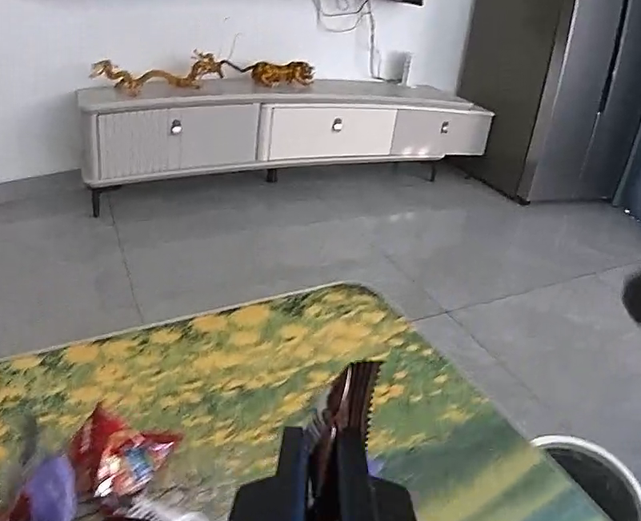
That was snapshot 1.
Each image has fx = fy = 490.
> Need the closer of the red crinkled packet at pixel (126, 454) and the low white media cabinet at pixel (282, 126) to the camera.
The closer one is the red crinkled packet.
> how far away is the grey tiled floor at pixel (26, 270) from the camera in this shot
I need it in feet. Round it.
Maybe 4 feet.
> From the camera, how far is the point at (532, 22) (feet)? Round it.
About 6 feet.
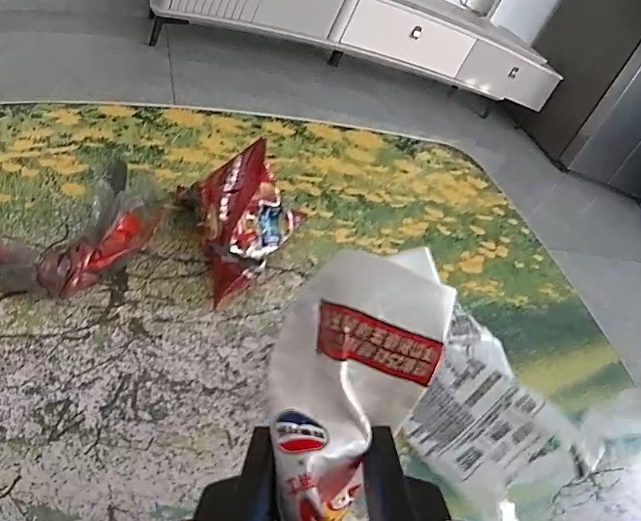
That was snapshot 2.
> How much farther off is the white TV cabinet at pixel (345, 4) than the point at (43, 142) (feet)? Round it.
4 feet more distance.
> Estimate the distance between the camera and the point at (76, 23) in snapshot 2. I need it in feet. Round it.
The depth is 5 feet.
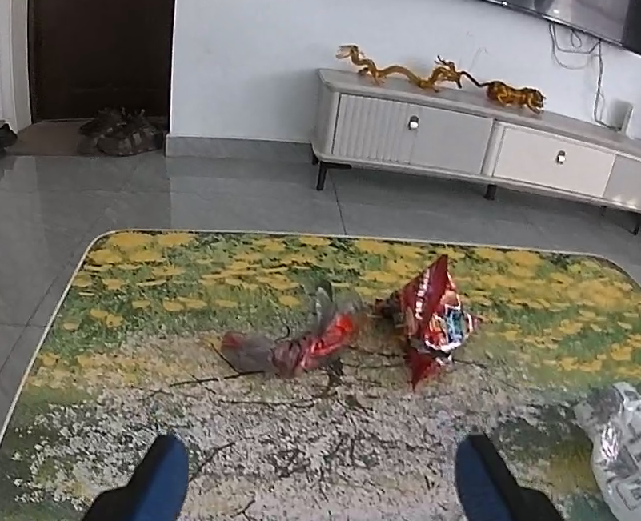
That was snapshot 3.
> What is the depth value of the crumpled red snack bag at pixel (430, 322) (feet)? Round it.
Estimated at 1 foot.
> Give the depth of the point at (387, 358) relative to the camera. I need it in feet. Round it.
The point at (387, 358) sits about 1 foot away.
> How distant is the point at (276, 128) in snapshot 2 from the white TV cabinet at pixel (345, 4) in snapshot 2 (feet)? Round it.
About 5 feet, straight-line.
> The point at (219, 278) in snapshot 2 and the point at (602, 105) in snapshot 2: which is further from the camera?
The point at (602, 105) in snapshot 2, by depth.
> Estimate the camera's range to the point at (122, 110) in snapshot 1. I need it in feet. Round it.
It's 5 feet away.
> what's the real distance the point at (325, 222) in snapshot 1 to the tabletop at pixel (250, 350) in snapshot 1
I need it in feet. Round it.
approx 4 feet
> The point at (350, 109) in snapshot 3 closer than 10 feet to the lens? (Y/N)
Y.
